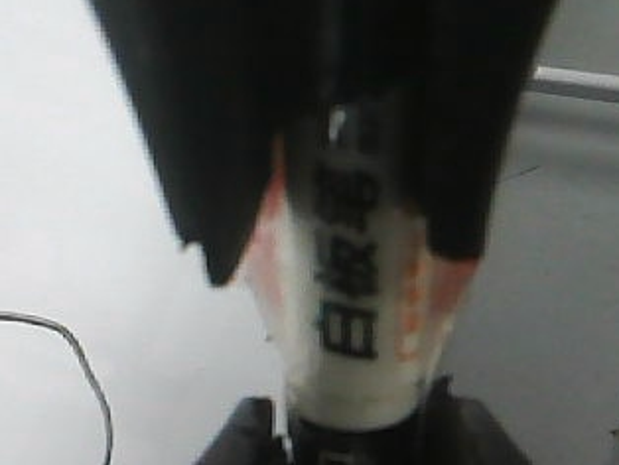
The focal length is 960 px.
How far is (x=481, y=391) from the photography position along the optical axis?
1.126 metres

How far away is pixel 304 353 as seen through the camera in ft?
0.334

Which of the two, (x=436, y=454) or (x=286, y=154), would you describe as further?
(x=436, y=454)

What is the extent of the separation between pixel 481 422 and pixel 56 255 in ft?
0.815

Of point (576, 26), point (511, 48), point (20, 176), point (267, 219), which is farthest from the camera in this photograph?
point (576, 26)

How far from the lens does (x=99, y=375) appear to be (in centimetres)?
33.9

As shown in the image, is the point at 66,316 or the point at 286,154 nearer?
the point at 286,154

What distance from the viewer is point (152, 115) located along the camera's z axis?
0.264 ft

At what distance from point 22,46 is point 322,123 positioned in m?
0.272

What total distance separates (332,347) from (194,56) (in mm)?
37

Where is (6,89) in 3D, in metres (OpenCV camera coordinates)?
(-0.099, -0.047, 0.327)

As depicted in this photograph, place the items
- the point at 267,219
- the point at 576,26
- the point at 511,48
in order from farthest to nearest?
the point at 576,26 > the point at 267,219 > the point at 511,48

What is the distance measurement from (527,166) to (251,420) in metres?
1.207

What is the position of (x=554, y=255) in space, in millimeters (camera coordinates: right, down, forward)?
(308, 28, 1196)

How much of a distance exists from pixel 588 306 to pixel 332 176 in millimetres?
1117

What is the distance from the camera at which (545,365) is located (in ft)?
3.684

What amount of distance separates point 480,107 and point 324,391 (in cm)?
3.9

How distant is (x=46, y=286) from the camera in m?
0.330

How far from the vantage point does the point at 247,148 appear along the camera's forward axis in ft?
0.274

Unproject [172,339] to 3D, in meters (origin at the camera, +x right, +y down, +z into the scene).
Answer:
(-0.050, 0.040, 0.358)

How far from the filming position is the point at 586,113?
1289 millimetres

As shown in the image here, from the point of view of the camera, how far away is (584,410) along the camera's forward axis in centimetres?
108.3
